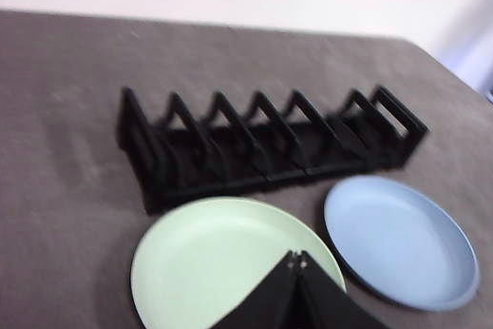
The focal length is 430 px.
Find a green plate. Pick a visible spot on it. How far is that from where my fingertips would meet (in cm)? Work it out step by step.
Where the fingertips would meet: pixel (296, 265), depth ~ 13.3 cm
Green plate: pixel (231, 274), depth ~ 42.7 cm
Forward = object depth - fingertip depth = 42.7 - 13.3 = 29.4 cm
Right of the fingertips ~ -6.5 cm
Down from the fingertips ~ 6.8 cm
Total distance = sqrt(forward**2 + right**2 + down**2) = sqrt(29.4**2 + (-6.5)**2 + 6.8**2) = 30.9 cm
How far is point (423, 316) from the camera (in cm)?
46.8
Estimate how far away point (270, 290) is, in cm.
10.3
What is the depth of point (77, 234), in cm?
40.1
